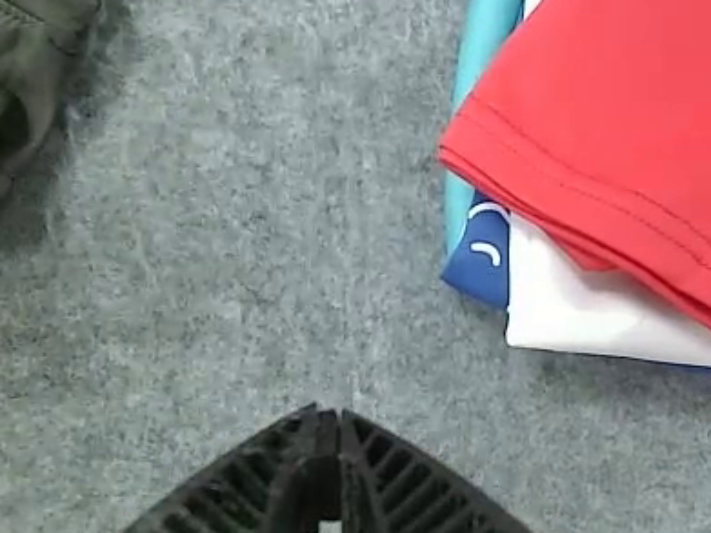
From where this photo was taken, how far away is pixel (450, 186) (centimeters)? Leave out the unit.
Answer: 29.3
what depth is pixel (620, 459) at
(in centimeters) Leave out the unit.
Answer: 29.9
Give me the direct distance from pixel (159, 241) to pixel (644, 331). (in centimeters) Leave out the unit.
Answer: 16.3
